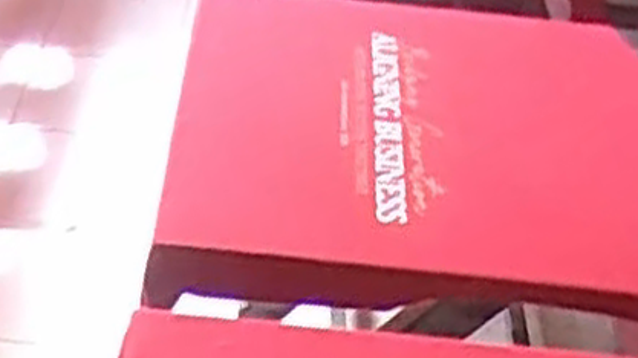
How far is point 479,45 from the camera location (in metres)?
1.169

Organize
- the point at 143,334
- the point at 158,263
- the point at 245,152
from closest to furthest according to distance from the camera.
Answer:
1. the point at 143,334
2. the point at 158,263
3. the point at 245,152

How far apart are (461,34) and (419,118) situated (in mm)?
181

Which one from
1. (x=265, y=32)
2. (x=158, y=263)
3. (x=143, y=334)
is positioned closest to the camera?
(x=143, y=334)

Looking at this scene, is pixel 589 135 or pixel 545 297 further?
pixel 589 135

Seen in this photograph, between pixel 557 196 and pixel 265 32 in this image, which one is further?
pixel 265 32

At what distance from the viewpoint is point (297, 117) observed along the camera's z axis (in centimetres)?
99.6

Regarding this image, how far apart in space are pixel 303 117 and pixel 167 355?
0.306 metres

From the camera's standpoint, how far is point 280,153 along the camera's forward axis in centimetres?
97.8

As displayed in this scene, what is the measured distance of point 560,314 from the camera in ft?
2.927

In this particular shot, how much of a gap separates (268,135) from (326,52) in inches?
5.21

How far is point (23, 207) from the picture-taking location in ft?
8.587

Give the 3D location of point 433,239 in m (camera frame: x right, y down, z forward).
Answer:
(0.088, 0.047, 0.906)

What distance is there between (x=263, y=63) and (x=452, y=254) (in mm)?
263

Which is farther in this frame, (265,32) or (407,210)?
(265,32)

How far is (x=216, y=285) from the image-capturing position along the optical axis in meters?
0.858

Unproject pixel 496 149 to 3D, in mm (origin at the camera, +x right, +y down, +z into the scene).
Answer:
(152, -26, 1010)

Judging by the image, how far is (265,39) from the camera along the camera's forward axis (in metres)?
1.084

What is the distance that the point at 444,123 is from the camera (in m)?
1.037

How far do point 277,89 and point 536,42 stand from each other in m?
0.310

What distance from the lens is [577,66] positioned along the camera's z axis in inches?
45.05

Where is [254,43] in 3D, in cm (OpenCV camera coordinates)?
(-5.9, -12.4, 106.7)

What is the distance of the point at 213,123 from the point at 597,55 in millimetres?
406
